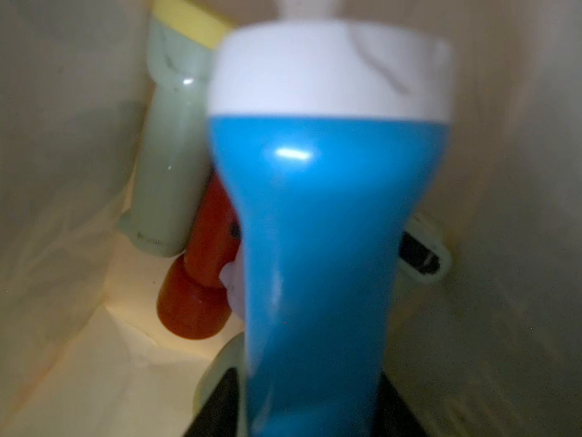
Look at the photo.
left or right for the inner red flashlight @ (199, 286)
Left.

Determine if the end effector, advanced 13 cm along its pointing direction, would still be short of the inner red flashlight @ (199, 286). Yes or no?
No.

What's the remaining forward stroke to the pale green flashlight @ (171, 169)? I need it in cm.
6.2 cm.

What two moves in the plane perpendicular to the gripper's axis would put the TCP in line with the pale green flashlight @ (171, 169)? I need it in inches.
Left: 2.4 in, up: 2.0 in.

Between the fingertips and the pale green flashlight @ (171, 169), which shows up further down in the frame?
The fingertips.

